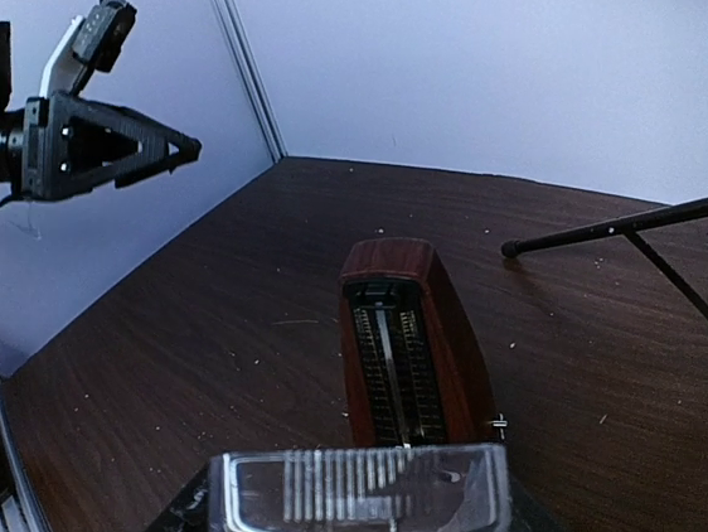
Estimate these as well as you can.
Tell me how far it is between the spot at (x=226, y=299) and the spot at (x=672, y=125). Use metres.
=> ~0.598 m
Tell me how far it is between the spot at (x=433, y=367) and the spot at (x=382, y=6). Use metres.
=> ~0.557 m
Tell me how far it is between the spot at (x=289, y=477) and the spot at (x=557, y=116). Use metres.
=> ~0.562 m
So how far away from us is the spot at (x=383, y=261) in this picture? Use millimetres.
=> ~177 mm
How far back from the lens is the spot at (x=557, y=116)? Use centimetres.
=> ~49.3 cm
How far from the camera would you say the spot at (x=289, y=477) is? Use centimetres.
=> ~5.6 cm
